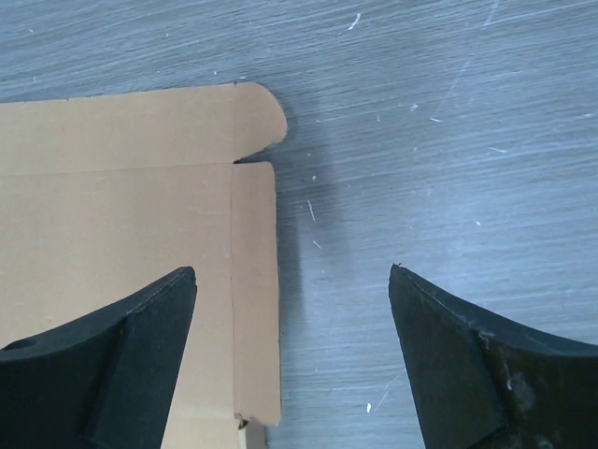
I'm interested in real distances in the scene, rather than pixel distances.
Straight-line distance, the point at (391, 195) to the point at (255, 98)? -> 4.9 inches.
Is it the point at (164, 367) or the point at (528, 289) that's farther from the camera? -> The point at (528, 289).
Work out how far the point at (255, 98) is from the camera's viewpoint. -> 10.7 inches.
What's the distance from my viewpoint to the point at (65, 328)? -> 3.4 inches.
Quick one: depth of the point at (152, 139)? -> 11.3 inches.
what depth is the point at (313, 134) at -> 10.7 inches.
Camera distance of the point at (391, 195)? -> 10.7 inches.
